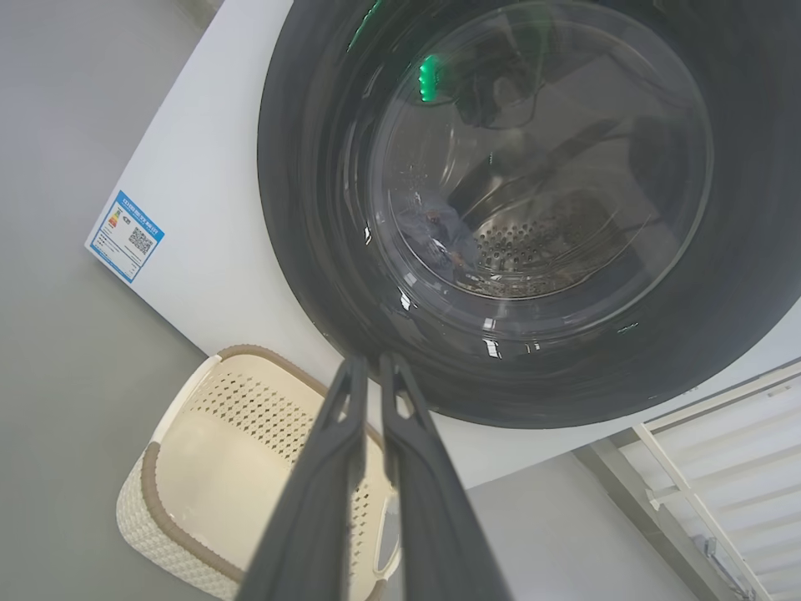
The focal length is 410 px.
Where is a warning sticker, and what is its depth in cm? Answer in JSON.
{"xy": [128, 239], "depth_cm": 47.9}
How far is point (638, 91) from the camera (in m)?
0.311
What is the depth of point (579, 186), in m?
0.360
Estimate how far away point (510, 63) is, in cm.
32.8
